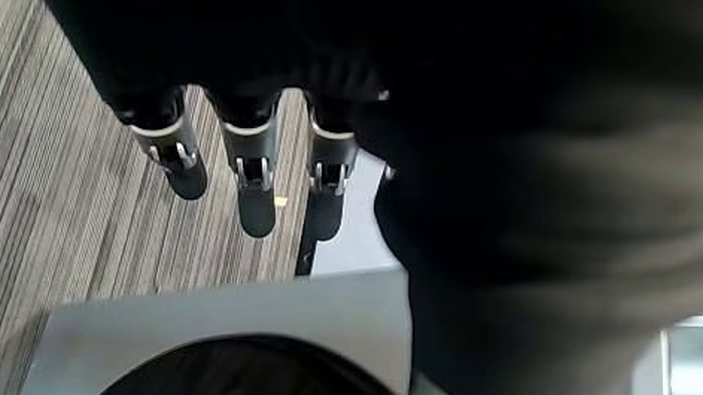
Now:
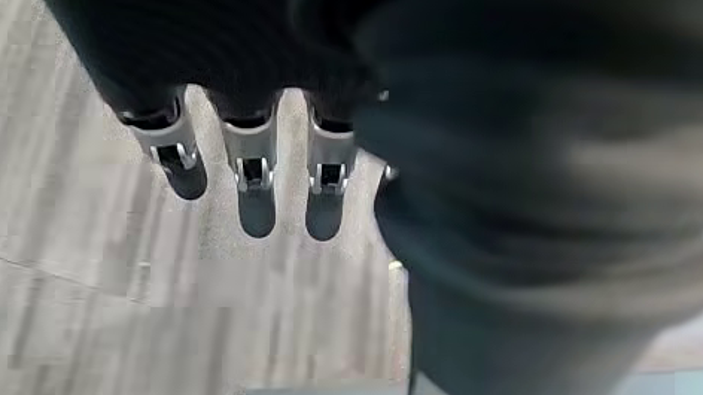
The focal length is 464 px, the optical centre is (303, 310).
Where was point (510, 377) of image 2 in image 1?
on the gripper
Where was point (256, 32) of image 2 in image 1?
on the gripper
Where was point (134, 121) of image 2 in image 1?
on the gripper
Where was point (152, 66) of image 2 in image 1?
on the gripper
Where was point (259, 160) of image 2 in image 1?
on the gripper
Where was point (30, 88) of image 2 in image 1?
out of view
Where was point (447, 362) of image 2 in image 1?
on the gripper
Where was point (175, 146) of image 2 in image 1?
on the gripper
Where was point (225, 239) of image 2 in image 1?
[39, 115]
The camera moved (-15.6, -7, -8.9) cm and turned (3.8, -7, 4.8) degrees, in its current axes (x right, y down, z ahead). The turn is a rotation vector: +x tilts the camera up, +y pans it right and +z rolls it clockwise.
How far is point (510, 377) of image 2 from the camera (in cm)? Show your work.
Match in image 1: it moves with the camera, so can't triangulate
Depth by eye ≈ 6.2 cm
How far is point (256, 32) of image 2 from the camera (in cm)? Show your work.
Match in image 1: it moves with the camera, so can't triangulate
Depth by eye ≈ 6.3 cm
